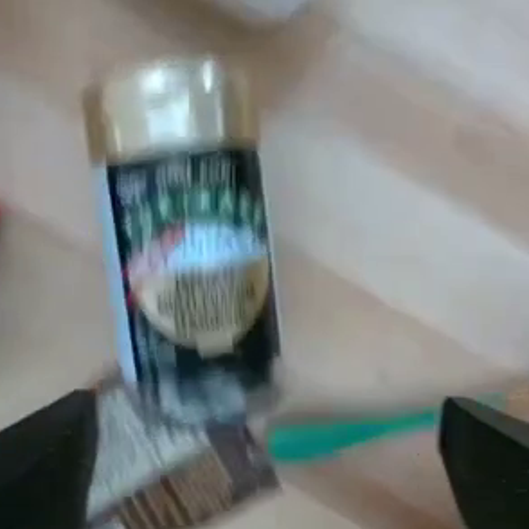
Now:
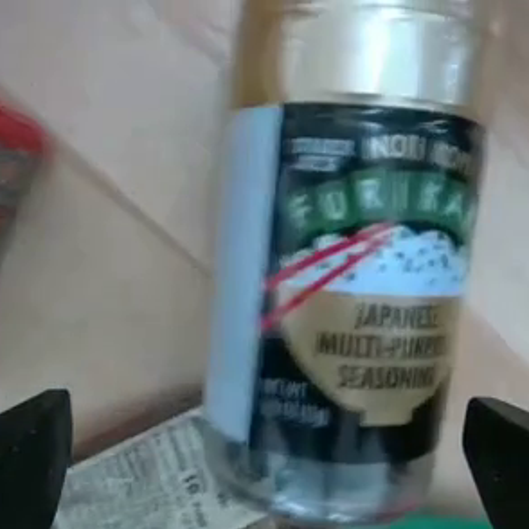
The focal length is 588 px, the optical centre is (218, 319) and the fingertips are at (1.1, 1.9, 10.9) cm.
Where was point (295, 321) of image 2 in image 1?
[144, 297]
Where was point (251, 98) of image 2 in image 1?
[93, 164]
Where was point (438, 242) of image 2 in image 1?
[218, 228]
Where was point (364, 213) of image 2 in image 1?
[163, 222]
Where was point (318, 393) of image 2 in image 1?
[166, 339]
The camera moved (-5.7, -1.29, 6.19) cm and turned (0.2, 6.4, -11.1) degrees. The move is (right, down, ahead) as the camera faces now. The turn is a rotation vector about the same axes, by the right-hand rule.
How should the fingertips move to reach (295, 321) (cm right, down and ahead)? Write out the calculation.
Same point in image 1: (144, 297)
Lens distortion: small
With the camera's turn undone = (144, 297) rotated by (-0.2, -6.4, 11.1) degrees = (82, 278)
Shift in x = 82 - 295 = -213 px
Pixels from centre = 82 - 218 = -136 px
Depth = (focal length * move right - pixels from centre * move ahead) / shift = (588 * (-5.7) - (-136) * 6.19) / (-213) = (-3351.6 - (-841.84)) / (-213) = -2509.76 / (-213) = 11.8 cm
Right of the camera = (x - centre x) * depth / focal length = (295 - 218) * 11.8 / 588 = 1.5 cm
Down from the camera = (y - centre y) * depth / focal length = (321 - 319) * 11.8 / 588 = 0.0 cm
From the fingertips = (right, down, depth) - fingertips = (1.5, 0.0, 11.8) - (1.1, 1.9, 10.9) = (0.4, -1.9, 0.9) cm
Is that point where the fingertips would close? maybe
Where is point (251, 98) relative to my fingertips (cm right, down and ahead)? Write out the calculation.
Same point in image 1: (93, 164)
Lens distortion: small
With the camera's turn undone = (93, 164) rotated by (-0.2, -6.4, 11.1) degrees = (56, 134)
Shift in x = 56 - 251 = -195 px
Pixels from centre = 56 - 218 = -162 px
Depth = (focal length * move right - pixels from centre * move ahead) / shift = (588 * (-5.7) - (-162) * 6.19) / (-195) = (-3351.6 - (-1002.78)) / (-195) = -2348.82 / (-195) = 12.0 cm
Right of the camera = (x - centre x) * depth / focal length = (251 - 218) * 12.0 / 588 = 0.7 cm
Down from the camera = (y - centre y) * depth / focal length = (98 - 319) * 12.0 / 588 = -4.5 cm
From the fingertips = (right, down, depth) - fingertips = (0.7, -4.5, 12.0) - (1.1, 1.9, 10.9) = (-0.4, -6.4, 1.1) cm
Is that point where the fingertips would close? no
